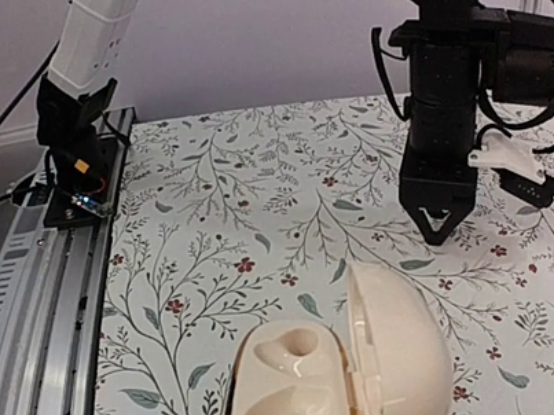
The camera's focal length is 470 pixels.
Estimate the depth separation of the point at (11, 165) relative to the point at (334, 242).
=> about 16.4 cm
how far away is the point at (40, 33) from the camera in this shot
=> about 64.1 cm
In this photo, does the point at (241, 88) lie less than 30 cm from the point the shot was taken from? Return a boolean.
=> false
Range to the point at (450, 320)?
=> about 36.3 cm
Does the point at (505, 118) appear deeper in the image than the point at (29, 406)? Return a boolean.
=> true
